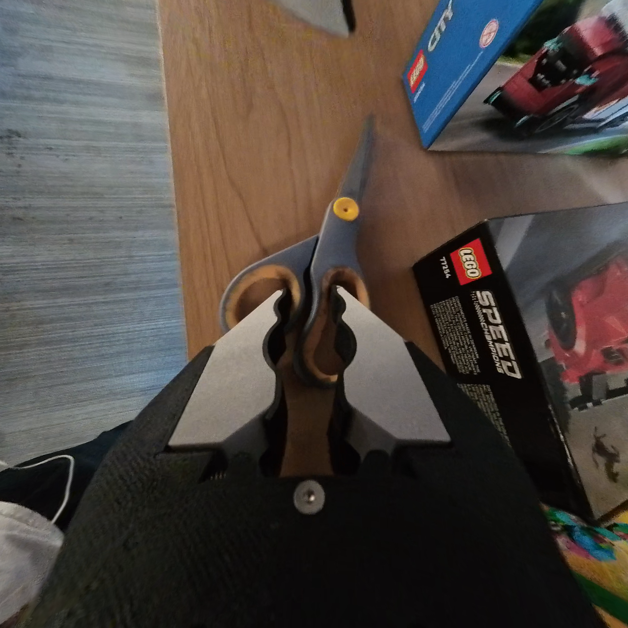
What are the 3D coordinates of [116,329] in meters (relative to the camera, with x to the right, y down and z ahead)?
(-0.874, 0.070, 1.168)

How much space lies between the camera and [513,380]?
132 mm

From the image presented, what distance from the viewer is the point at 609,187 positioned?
26.5 centimetres

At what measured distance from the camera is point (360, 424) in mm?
69

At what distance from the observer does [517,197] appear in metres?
0.230

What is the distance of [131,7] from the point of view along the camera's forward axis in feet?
5.074

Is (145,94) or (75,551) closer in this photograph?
(75,551)

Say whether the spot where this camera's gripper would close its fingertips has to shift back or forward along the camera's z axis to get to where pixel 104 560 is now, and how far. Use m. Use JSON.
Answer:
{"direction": "back", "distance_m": 0.110}

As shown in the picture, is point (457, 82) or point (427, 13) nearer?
point (457, 82)

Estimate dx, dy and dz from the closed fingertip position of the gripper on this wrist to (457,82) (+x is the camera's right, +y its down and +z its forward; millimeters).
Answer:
(97, -141, 23)

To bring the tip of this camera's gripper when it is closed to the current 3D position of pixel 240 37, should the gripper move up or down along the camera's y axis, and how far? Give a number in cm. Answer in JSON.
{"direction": "up", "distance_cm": 18.9}

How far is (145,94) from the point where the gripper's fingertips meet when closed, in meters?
1.993

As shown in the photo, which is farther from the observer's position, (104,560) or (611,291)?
(611,291)

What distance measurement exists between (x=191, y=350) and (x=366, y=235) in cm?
13.3

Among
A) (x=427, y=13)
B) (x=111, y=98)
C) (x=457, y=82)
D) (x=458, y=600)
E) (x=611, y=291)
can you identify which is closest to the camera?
(x=458, y=600)

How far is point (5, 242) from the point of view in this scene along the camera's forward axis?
1.139m

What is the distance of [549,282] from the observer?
0.132 meters

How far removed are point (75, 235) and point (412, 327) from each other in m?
1.599

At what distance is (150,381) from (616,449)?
4.474 feet

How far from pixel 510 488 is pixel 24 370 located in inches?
62.06

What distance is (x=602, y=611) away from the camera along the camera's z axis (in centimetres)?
8.3

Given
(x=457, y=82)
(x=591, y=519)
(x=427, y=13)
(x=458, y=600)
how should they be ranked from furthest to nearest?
(x=427, y=13) > (x=457, y=82) > (x=591, y=519) > (x=458, y=600)

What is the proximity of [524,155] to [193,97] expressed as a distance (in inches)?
11.12

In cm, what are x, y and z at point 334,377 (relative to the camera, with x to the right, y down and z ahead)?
(1.2, 3.6, 14.9)

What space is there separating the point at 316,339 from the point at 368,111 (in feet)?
0.622

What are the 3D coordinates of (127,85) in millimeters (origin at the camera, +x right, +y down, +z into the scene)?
(-1017, -1244, 1434)

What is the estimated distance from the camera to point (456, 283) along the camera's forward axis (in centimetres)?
15.3
